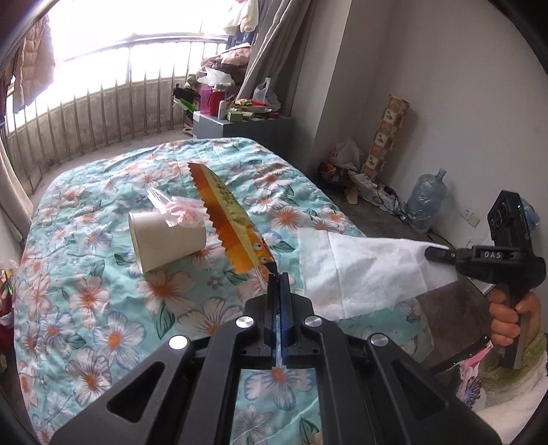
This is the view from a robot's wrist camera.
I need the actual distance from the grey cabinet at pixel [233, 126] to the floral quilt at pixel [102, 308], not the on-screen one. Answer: approx 1.014 metres
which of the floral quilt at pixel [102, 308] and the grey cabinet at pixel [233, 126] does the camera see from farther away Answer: The grey cabinet lies farther out.
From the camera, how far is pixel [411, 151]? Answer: It's 1.323 metres away.
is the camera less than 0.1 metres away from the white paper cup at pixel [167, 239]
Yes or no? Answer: No.
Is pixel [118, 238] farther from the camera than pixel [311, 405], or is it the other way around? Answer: It would be pixel [118, 238].
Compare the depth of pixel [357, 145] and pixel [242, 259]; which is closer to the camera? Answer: Should be pixel [242, 259].
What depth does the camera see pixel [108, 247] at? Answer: Around 0.223 metres.
